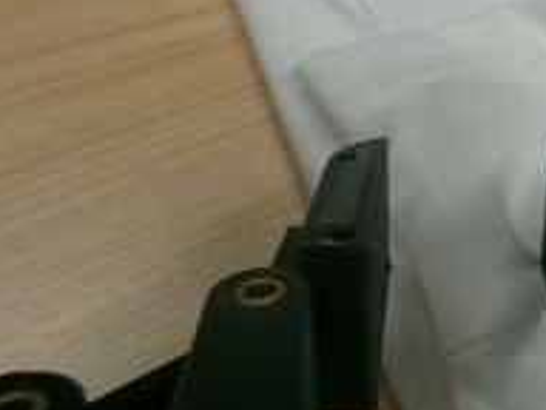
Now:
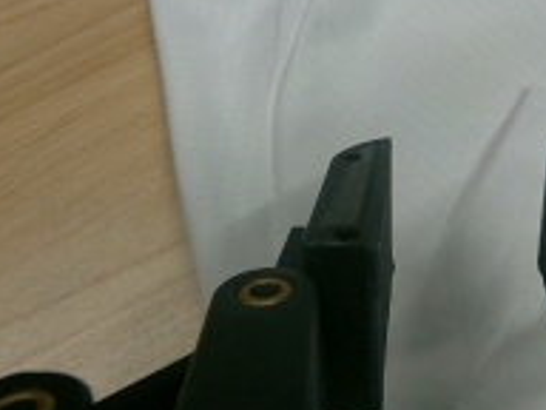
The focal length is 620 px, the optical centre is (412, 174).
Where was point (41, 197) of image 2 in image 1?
out of view
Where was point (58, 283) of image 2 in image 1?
[66, 37]
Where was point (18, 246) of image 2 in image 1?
[33, 5]
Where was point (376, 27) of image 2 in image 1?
out of view
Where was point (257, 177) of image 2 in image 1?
out of view
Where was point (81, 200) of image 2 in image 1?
out of view
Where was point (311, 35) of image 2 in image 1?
out of view
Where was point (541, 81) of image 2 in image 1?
out of view
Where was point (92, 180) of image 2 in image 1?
out of view
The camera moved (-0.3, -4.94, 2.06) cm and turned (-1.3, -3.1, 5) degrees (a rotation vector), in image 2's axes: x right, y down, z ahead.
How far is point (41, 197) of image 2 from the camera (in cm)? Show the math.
Same point in image 1: out of view, so can't triangulate
Estimated depth ≈ 13.0 cm
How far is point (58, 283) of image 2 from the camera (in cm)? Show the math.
Same point in image 1: (66, 37)
Lens distortion: small
With the camera's turn undone = (66, 37) rotated by (1.3, 3.1, -5) degrees = (96, 55)
Disparity in y = 55 - 283 = -228 px
Pixels from centre = 55 - 174 = -119 px
Depth = (focal length * move down - pixels from centre * move ahead) / disparity = (620 * (-4.94) - (-119) * 2.06) / (-228) = (-3062.8 - (-245.14)) / (-228) = -2817.66 / (-228) = 12.4 cm
